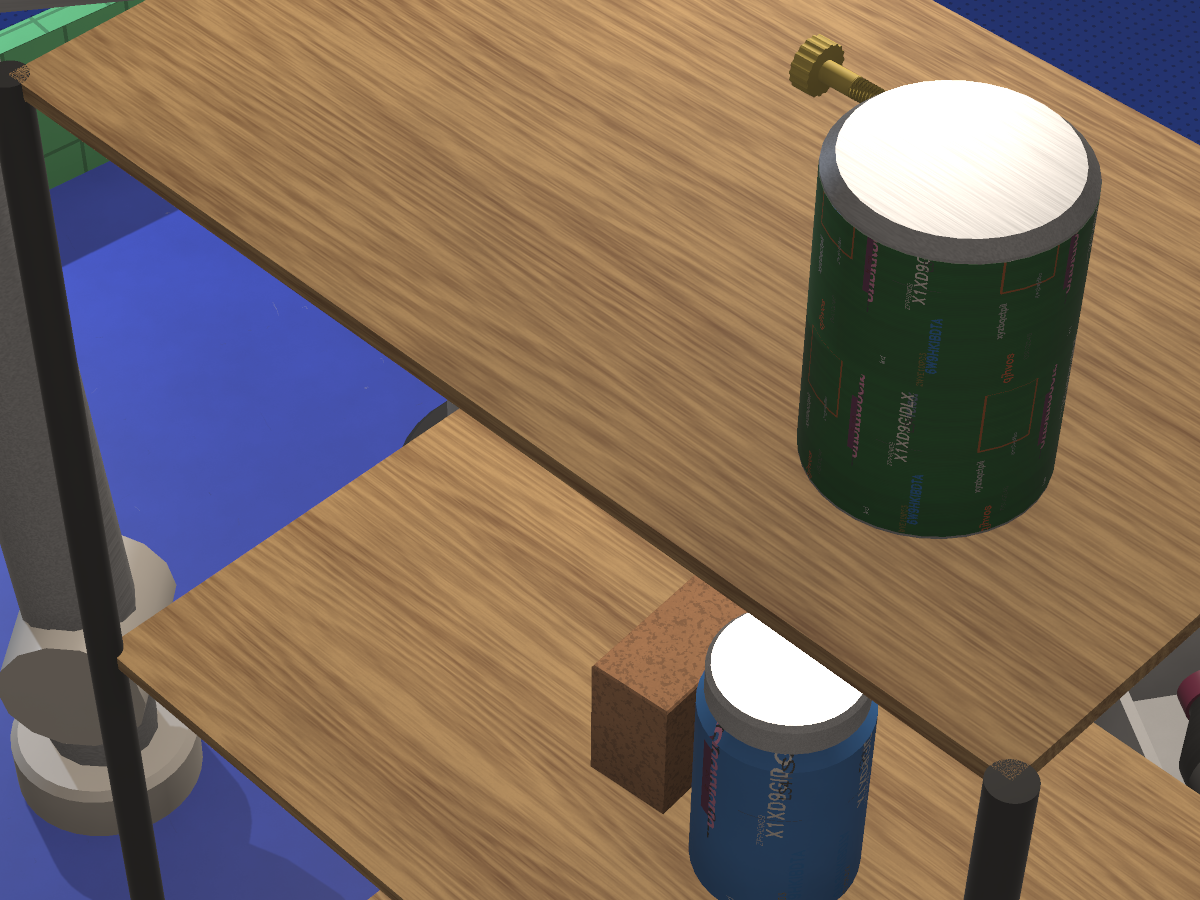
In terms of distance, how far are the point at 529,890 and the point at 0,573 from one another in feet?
1.981

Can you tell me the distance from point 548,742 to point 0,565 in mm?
563

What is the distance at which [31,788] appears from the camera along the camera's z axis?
4.733 feet

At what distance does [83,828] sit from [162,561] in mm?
143

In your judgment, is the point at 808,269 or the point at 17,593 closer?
the point at 808,269

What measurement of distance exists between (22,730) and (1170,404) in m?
0.784

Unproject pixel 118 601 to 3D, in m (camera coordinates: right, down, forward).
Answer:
(-0.231, 0.073, 1.374)

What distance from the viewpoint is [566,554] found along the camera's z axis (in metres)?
1.192

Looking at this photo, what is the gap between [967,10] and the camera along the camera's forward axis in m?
3.428

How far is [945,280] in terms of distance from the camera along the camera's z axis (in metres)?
0.730

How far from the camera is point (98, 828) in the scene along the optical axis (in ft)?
4.737

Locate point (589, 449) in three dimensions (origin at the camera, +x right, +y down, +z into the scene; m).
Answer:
(-0.003, 0.000, 0.827)

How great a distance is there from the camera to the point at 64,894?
1.427m

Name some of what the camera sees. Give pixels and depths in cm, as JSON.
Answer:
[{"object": "can", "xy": [943, 306], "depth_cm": 73.7}, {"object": "jar", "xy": [777, 770], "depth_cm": 99.4}]

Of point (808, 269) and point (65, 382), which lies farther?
point (65, 382)

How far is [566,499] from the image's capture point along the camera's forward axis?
1.214 meters

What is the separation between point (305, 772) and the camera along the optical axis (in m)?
1.108

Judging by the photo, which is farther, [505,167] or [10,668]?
[10,668]
